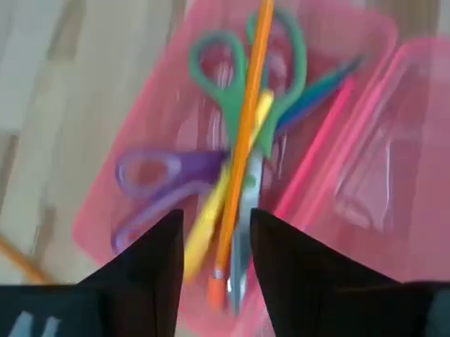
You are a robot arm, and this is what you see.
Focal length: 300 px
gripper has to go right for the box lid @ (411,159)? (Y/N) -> Y
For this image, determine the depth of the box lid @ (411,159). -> 18.4cm
